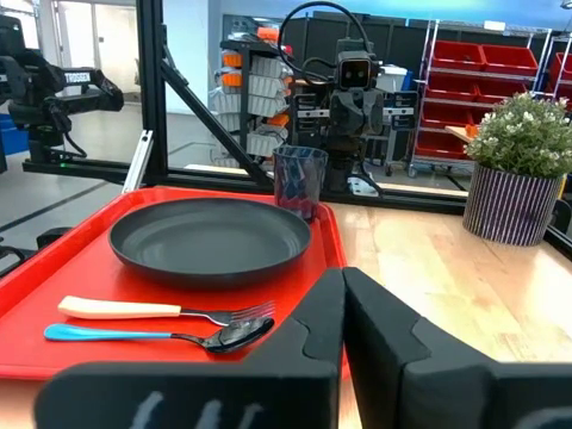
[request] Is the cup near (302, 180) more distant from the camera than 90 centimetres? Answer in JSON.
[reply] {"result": false}
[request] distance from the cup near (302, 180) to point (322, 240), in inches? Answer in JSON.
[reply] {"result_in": 3.8}
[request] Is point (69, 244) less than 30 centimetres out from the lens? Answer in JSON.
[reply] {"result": false}
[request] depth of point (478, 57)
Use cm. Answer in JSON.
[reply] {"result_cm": 352.7}
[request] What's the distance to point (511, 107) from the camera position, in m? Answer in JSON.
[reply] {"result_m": 0.557}
